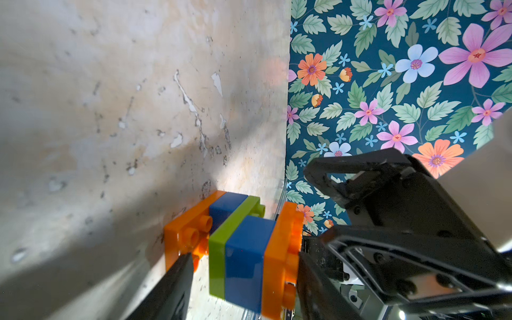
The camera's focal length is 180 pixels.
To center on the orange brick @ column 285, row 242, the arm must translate right.
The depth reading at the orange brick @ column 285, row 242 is 8.9 cm.
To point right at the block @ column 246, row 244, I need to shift 0.1 cm left and 1.6 cm up.
